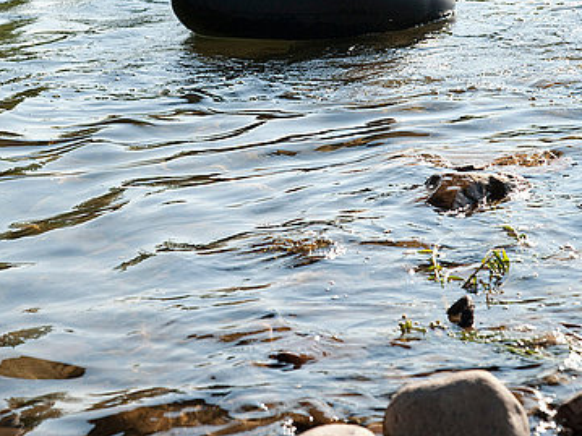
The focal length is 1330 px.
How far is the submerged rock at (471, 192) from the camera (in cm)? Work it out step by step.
Endpoints: (426, 199), (515, 180)
True span ≈ 35.0 cm
Span in the image = √((515 - 426)² + (199 - 180)²) = 91 px
Distance from the camera = focal length · true span / span in the image = 1330 · 35.0 / 91 = 511.5 cm
